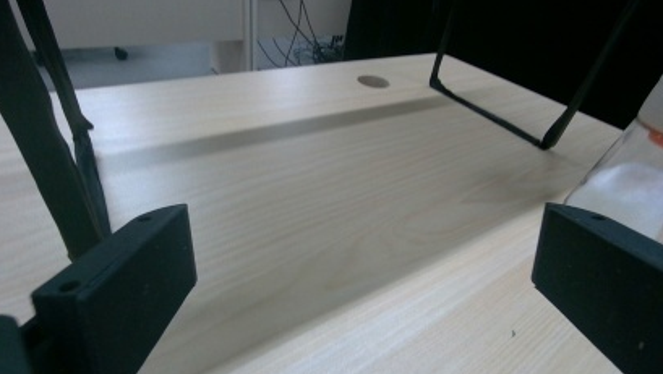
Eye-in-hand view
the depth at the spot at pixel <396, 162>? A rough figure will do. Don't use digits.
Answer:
Thirty-three centimetres
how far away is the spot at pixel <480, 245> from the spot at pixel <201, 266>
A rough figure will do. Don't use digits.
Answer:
Nineteen centimetres
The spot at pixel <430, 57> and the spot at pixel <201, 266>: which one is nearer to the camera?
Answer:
The spot at pixel <201, 266>
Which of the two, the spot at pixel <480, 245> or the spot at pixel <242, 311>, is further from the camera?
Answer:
The spot at pixel <480, 245>
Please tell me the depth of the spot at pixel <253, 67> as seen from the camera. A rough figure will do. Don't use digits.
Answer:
One hundred seventy-one centimetres
